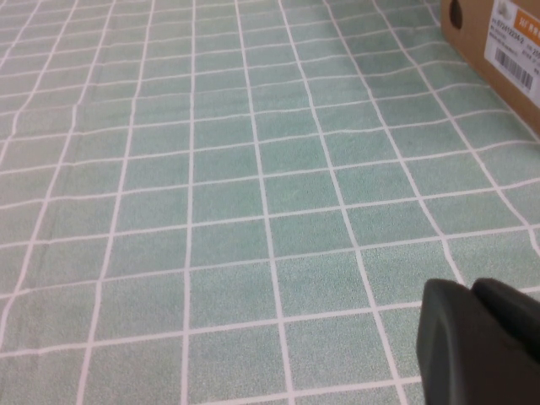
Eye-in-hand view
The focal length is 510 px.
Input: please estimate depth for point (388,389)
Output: around 8.8in
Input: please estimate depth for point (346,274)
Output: around 10.8in
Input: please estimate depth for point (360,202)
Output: around 12.3in
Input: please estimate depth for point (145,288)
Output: around 10.9in
